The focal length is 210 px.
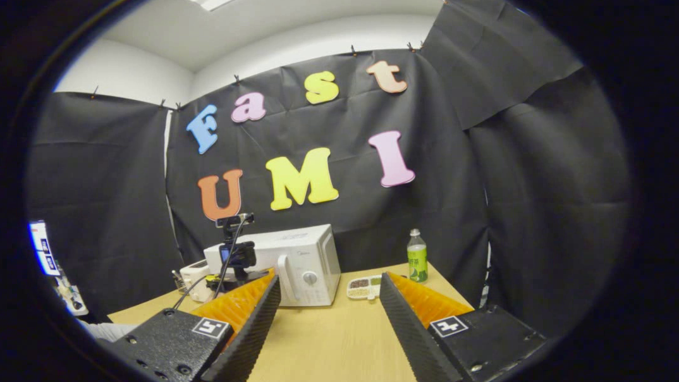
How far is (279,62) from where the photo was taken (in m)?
1.061

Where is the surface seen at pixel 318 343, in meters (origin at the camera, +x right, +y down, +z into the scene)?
(-0.036, 0.393, 0.331)

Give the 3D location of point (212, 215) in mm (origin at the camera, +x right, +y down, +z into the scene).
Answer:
(-711, 153, 969)

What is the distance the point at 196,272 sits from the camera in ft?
1.709

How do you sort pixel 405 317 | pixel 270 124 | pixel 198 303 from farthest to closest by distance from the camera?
pixel 270 124
pixel 198 303
pixel 405 317

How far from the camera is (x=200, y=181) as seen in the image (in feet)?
3.254

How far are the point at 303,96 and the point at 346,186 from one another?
0.632 m

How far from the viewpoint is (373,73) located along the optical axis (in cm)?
98.3

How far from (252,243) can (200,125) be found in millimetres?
1153

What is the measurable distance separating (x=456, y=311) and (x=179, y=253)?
4.602ft

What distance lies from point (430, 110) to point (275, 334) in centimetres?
124.2

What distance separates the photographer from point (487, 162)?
29.90 inches

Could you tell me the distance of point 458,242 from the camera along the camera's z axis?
33.83 inches

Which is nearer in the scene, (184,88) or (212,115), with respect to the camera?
(212,115)

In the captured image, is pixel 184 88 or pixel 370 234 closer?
pixel 370 234

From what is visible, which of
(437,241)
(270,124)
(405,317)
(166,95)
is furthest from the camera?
(166,95)

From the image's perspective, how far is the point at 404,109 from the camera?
936 mm

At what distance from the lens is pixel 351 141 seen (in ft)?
3.194

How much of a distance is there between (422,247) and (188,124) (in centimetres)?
155.4

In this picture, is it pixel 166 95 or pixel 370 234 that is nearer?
pixel 370 234

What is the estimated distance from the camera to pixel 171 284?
0.770 metres

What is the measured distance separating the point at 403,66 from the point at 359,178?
33.84 inches

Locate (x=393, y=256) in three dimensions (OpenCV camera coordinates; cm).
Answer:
(26.2, 34.8, 89.0)
